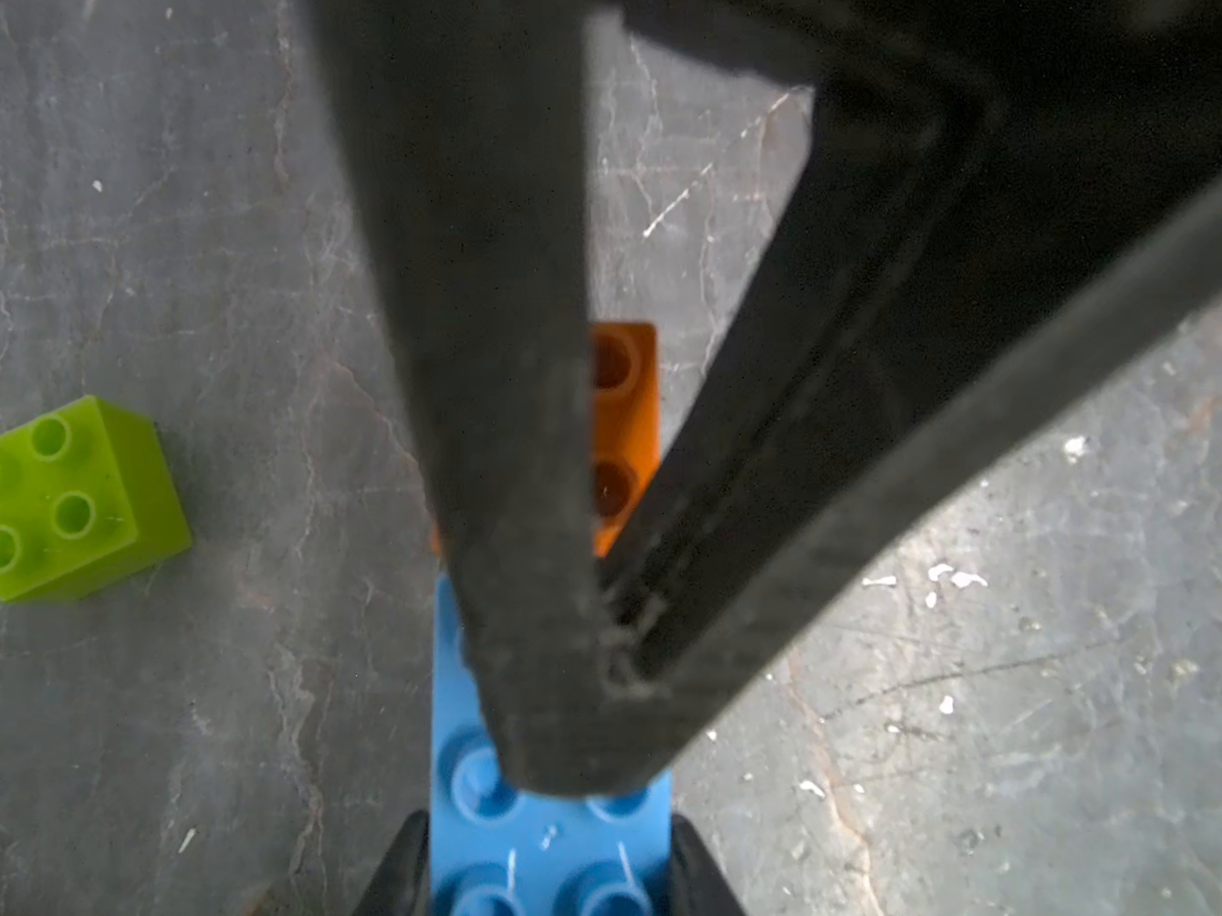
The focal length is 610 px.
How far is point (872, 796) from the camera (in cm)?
13.5
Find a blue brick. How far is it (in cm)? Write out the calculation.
Pixel: (548, 872)
Edge pixels: (431, 814), (670, 820)
Span in the image = √((670 − 431)² + (820 − 814)²) = 239 px
True span ≈ 3.1 cm
Depth = focal length × true span ÷ span in the image = 610 × 3.1 ÷ 239 = 7.9 cm
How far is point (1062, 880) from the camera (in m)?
0.132
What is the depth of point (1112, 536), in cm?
13.9
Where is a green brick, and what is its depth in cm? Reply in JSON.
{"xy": [67, 484], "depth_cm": 12.7}
